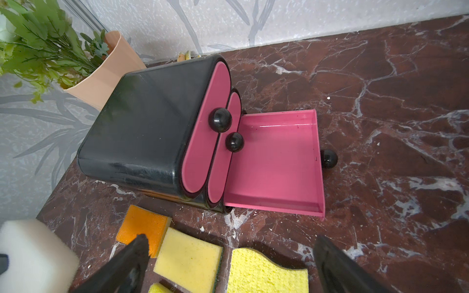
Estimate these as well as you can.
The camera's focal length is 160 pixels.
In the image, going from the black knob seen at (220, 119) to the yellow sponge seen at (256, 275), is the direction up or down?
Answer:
down
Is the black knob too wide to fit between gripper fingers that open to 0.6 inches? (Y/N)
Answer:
Y
